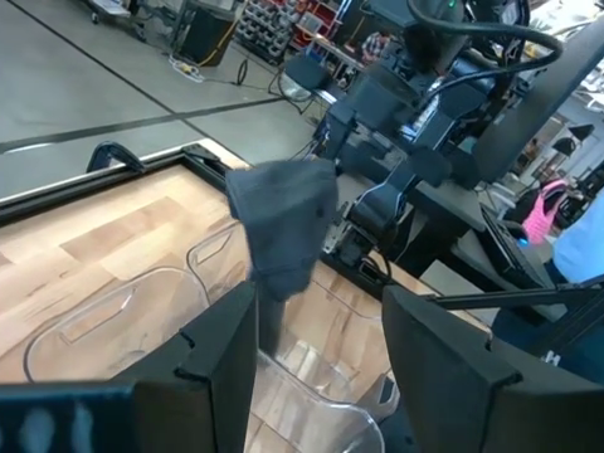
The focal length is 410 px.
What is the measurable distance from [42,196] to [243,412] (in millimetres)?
529

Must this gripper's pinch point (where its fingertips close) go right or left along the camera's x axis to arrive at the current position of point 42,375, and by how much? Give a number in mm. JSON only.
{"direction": "left", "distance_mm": 233}

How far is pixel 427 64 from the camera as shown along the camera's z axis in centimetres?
37.9

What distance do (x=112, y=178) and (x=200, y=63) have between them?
4.31 metres

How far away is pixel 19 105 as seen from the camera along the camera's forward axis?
2259 mm

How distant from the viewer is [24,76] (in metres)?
2.54

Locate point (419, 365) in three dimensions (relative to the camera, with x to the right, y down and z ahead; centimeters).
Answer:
(2.4, 2.9, 8.4)

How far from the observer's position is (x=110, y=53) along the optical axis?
139.76 inches

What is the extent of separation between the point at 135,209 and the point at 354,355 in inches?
15.13

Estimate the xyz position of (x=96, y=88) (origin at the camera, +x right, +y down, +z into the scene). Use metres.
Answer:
(-1.497, -1.001, 2.905)

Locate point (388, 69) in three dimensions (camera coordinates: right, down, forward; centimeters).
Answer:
(7.8, -14.3, 37.4)

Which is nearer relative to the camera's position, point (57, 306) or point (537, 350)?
point (57, 306)

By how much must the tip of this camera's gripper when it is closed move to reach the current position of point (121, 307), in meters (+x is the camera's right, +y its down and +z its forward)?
(-0.207, 0.070, 0.333)

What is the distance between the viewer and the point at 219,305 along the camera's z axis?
88 mm

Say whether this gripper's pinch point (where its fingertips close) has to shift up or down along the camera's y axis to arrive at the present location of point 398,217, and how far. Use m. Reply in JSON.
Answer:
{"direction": "up", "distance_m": 0.036}

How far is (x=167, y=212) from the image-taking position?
24.83 inches

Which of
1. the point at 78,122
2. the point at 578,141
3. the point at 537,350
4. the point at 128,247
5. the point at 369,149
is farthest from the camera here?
the point at 578,141

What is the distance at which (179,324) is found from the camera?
46.7 cm

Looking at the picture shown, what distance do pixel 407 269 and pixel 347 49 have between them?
160.59 inches

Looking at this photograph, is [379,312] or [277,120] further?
[277,120]

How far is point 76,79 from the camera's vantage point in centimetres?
285.2

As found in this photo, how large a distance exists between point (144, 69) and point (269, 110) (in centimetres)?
147.4

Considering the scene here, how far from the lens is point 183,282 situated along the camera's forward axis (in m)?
0.52

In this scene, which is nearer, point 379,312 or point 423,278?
point 379,312

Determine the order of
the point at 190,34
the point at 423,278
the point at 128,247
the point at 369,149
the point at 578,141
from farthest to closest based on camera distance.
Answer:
the point at 190,34 → the point at 578,141 → the point at 423,278 → the point at 128,247 → the point at 369,149

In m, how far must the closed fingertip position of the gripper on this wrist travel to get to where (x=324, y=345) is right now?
0.48

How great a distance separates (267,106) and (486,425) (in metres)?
4.89
